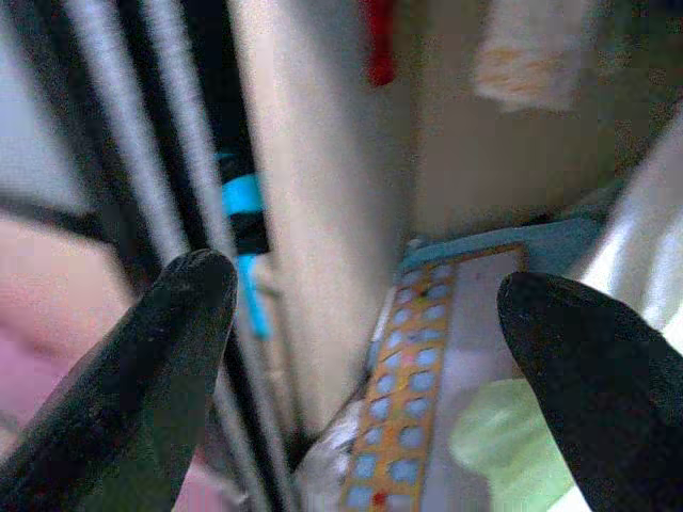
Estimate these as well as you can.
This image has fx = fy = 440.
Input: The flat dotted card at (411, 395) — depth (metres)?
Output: Looks like 0.562m.
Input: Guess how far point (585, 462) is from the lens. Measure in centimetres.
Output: Estimated at 7.3cm.
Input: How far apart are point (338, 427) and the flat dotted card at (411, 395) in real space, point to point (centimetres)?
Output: 10.8cm or so.
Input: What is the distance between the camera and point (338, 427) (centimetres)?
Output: Its depth is about 58.1cm.
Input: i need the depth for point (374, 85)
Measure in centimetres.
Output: It's 46.1cm away.
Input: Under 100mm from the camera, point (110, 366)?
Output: yes
